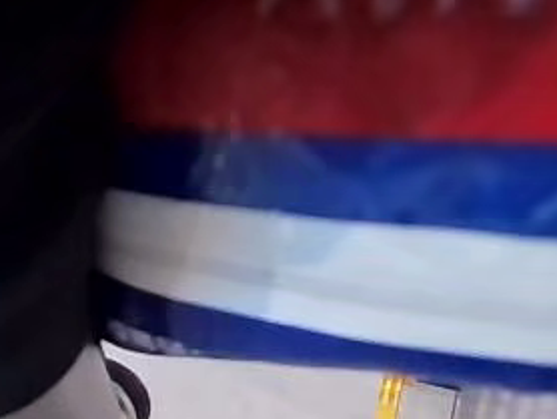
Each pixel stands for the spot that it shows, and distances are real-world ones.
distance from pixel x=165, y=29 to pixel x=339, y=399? My estimate is 46.5 centimetres.
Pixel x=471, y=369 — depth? It's 6.7 centimetres away.
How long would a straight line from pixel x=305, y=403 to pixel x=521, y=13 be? My estimate is 47.8 centimetres.
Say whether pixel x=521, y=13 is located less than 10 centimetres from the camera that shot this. yep
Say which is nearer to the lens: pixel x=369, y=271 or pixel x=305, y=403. That would be pixel x=369, y=271.
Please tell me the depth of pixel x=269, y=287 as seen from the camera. Pixel x=269, y=287 sits about 7.0 centimetres away.
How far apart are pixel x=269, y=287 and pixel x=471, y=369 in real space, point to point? 2.2 centimetres
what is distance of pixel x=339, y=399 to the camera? Somewhere near 49.7 centimetres.
